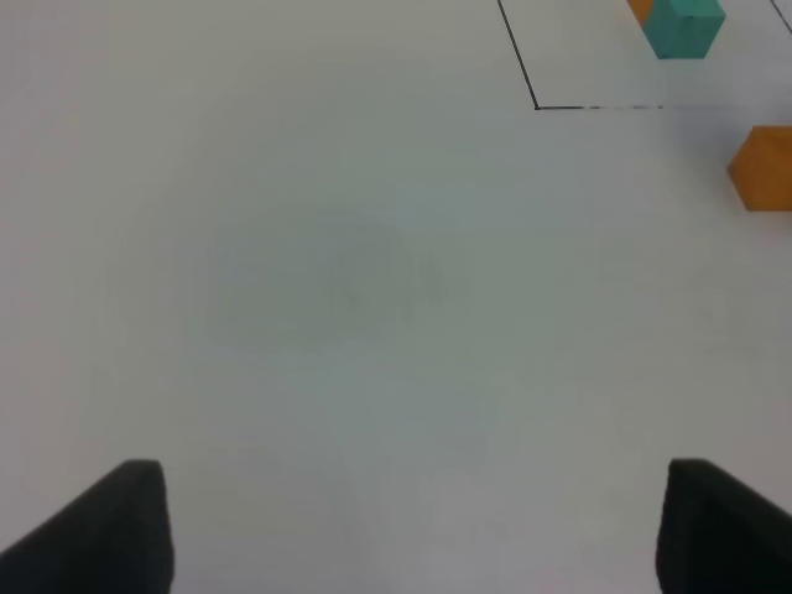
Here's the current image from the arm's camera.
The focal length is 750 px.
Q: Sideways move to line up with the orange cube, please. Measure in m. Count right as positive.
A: 0.226
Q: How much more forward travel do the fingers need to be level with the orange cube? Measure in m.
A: 0.371
